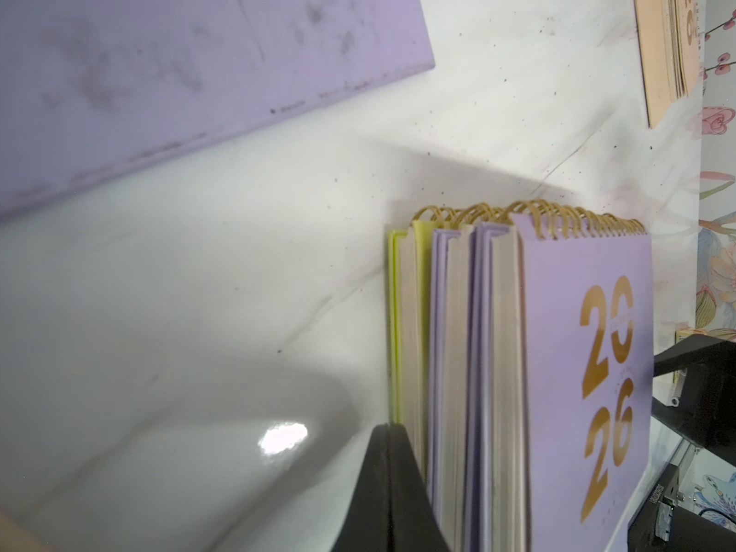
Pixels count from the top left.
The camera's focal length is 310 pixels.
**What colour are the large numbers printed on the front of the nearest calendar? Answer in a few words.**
Gold or golden brown

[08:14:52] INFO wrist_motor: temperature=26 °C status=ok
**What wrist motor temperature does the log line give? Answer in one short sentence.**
The wrist motor temperature is 26 °C.

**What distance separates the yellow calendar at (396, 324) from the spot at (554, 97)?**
About 6.5 in.

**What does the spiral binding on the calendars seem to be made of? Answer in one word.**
Metal

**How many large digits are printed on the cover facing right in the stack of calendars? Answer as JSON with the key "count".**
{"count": 4}

